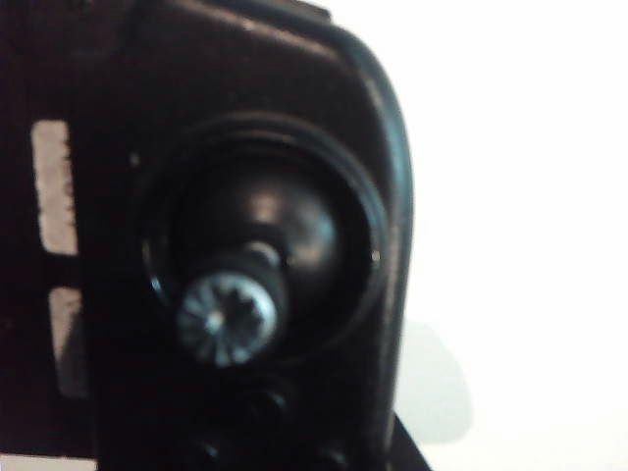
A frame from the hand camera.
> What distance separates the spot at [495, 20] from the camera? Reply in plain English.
The z-distance from the camera to the spot at [495, 20] is 3.4 inches.
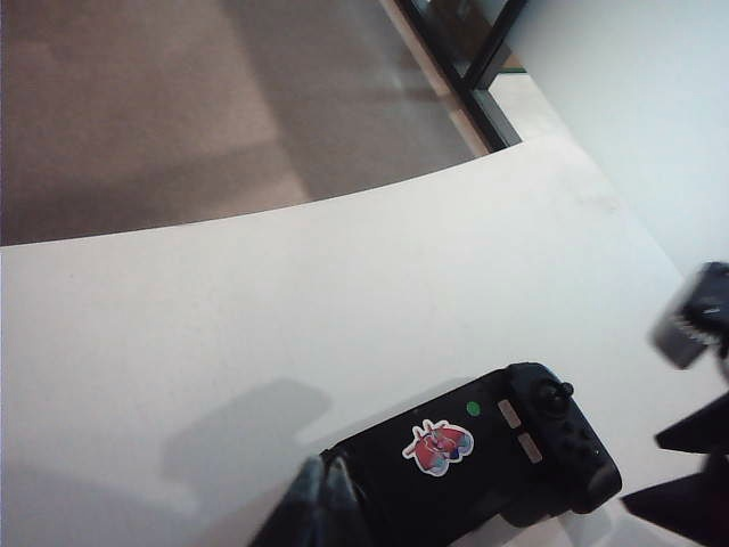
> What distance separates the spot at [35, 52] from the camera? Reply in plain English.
The z-distance from the camera to the spot at [35, 52] is 54.8 inches.
